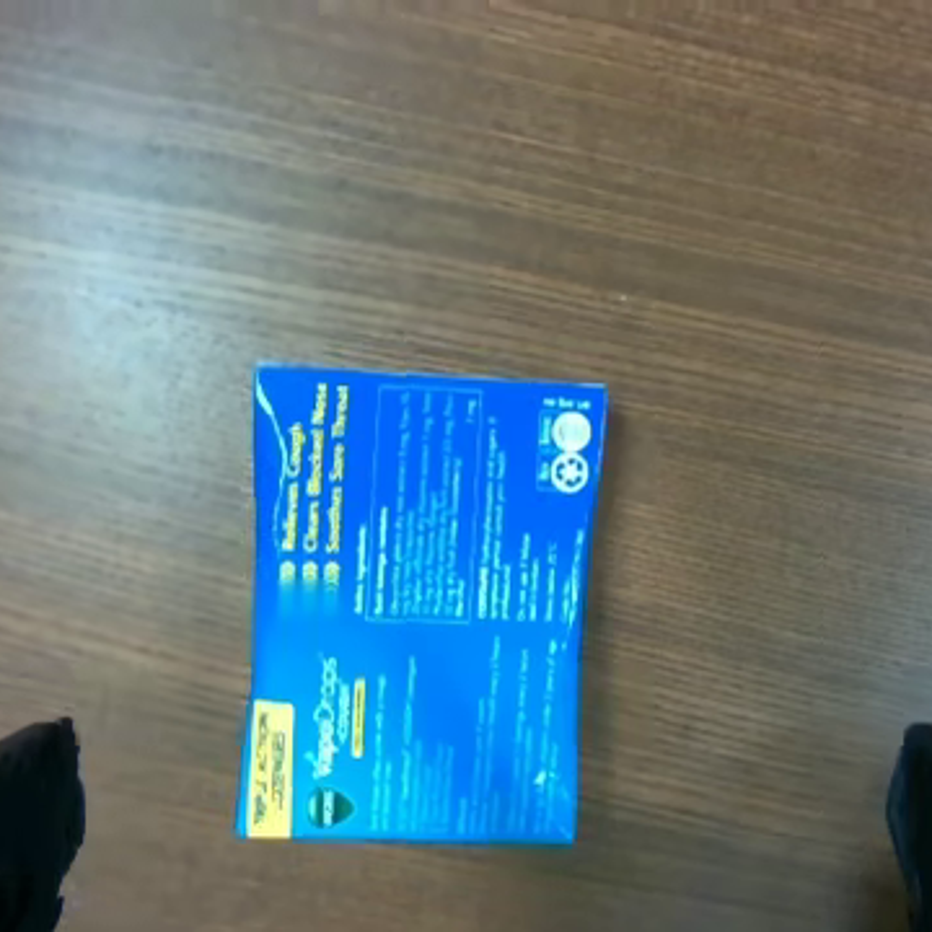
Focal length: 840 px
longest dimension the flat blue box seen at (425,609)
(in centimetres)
11 cm.
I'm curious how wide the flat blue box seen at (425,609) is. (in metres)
0.08 m.
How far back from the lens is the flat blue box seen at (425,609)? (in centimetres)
19 cm.
